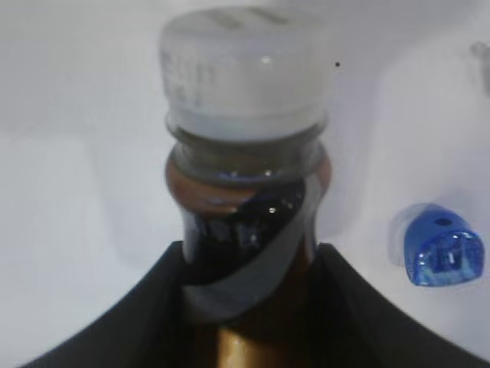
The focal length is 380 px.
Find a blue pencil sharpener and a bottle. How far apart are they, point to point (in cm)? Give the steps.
Blue pencil sharpener: at (445, 253), depth ≈ 19.4 cm
Bottle: at (246, 69), depth ≈ 17.0 cm
Gap in the image plane ≈ 13.4 cm
Depth gap = 19.4 - 17.0 = 2.4 cm
Total distance = sqrt(gap in the image plane^2 + depth gap^2) = sqrt(13.4^2 + 2.4^2) = 13.6 cm
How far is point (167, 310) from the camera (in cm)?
8.3
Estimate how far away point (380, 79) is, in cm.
17.4
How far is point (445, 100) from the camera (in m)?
0.176
